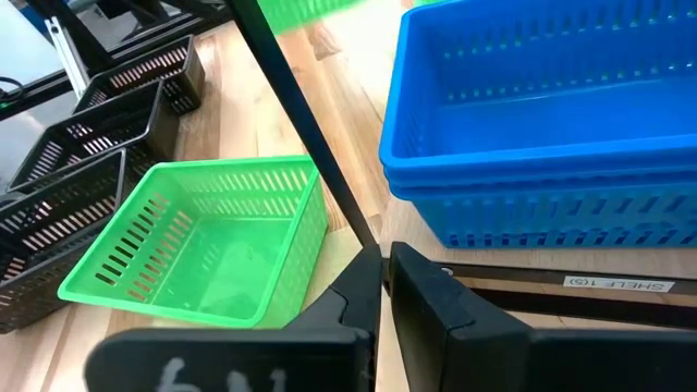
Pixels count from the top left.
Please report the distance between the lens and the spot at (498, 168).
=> roughly 4.3 inches
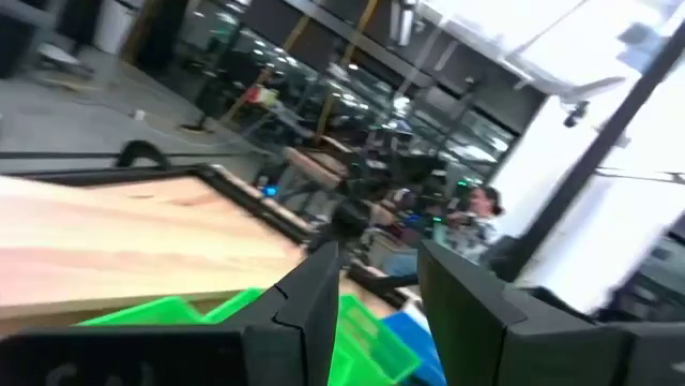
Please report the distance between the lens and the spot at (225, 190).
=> roughly 31.6 inches
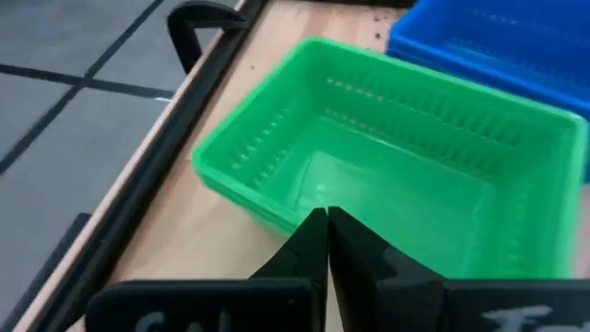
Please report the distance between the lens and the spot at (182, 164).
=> roughly 10.9 inches
